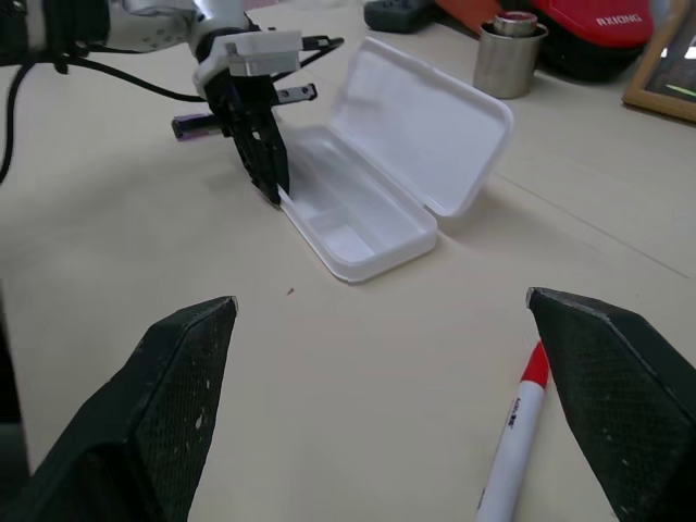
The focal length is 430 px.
Judging by eye, the point at (458, 241) is 32.5 centimetres from the camera.
The distance from the camera to the point at (265, 123) is 34.8 centimetres.
Measured in 3D, the distance from the point at (419, 89) to the point at (265, 123) is 12.9 centimetres.
From the point at (211, 222) to the point at (268, 116) it is 9.7 centimetres.
Of the point at (641, 349) and the point at (211, 222), the camera is closer to the point at (641, 349).
